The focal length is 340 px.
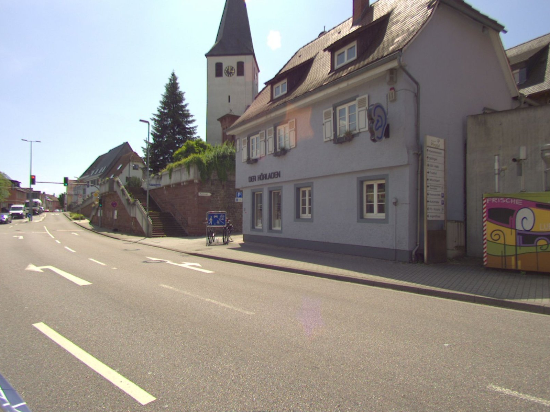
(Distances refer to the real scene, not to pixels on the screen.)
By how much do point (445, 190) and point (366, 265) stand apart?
313 cm

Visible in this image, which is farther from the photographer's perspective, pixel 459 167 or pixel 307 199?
pixel 307 199

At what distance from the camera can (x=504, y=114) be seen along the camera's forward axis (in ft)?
35.2

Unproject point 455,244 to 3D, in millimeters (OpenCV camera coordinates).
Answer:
(5276, 1105, 10226)

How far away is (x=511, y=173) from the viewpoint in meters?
10.5

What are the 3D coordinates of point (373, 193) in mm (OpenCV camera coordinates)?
(3398, -438, 12052)

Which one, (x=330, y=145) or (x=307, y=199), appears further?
(x=307, y=199)

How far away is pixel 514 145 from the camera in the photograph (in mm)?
10564

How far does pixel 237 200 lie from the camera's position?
25796 millimetres

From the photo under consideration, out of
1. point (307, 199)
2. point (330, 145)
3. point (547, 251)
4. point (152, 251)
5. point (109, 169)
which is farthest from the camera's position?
point (109, 169)

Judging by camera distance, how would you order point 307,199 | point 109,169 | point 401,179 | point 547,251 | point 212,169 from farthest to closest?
point 109,169 > point 212,169 > point 307,199 > point 401,179 > point 547,251

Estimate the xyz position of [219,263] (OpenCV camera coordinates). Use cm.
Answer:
(-192, 192, 1168)

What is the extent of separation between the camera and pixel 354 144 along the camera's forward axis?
37.4 ft

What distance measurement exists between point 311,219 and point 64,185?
36.5 meters

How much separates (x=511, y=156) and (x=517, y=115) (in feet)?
3.90

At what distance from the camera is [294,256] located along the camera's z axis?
12175 mm

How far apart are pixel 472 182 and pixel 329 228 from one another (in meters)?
4.76

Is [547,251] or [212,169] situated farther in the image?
[212,169]

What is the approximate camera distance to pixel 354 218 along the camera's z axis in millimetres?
11475

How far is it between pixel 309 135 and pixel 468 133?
17.5 feet

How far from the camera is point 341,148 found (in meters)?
11.9

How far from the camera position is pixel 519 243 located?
27.3 feet

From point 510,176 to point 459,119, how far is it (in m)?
2.30
